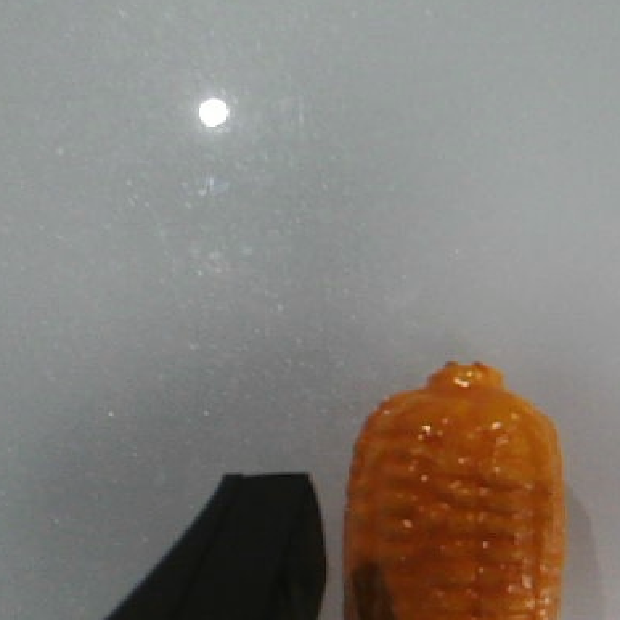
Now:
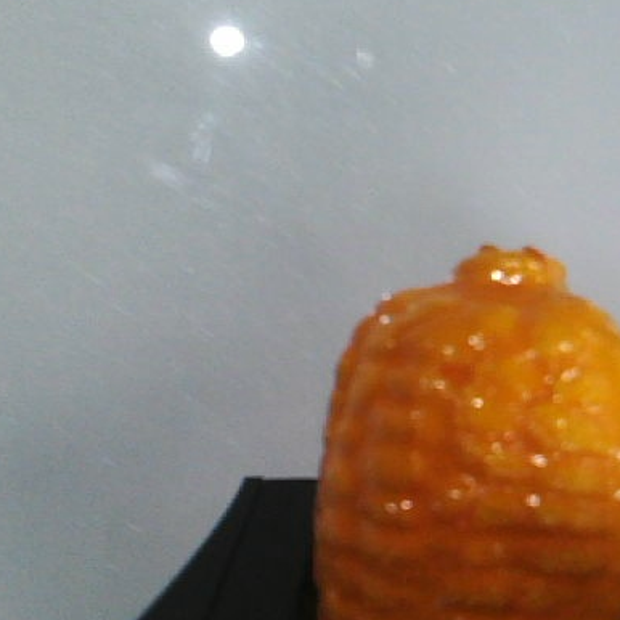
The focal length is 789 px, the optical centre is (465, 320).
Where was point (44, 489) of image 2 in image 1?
[28, 413]
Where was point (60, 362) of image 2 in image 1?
[39, 310]
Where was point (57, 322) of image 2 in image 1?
[36, 278]
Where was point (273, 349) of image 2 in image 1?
[217, 291]
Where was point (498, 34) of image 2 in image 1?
[393, 32]
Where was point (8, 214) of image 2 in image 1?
out of view
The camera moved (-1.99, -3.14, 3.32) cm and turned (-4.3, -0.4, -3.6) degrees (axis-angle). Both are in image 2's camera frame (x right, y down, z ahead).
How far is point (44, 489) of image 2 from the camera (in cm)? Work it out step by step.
In image 1: (28, 413)
Lens distortion: small
Without the rotation = (28, 413) rotated by (4.3, 0.4, 3.6) degrees = (34, 326)
Shift in y = 326 - 489 = -163 px
Pixels from centre = 326 - 320 = 6 px
Depth = (focal length * move down - pixels from centre * move ahead) / shift = (789 * (-3.14) - 6 * 3.32) / (-163) = (-2477.46 - 19.92) / (-163) = -2497.38 / (-163) = 15.3 cm
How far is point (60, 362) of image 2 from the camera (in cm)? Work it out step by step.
In image 1: (39, 310)
Lens distortion: small
Without the rotation = (39, 310) rotated by (4.3, 0.4, 3.6) degrees = (47, 224)
Shift in y = 224 - 362 = -138 px
Pixels from centre = 224 - 320 = -96 px
Depth = (focal length * move down - pixels from centre * move ahead) / shift = (789 * (-3.14) - (-96) * 3.32) / (-138) = (-2477.46 - (-318.72)) / (-138) = -2158.74 / (-138) = 15.6 cm
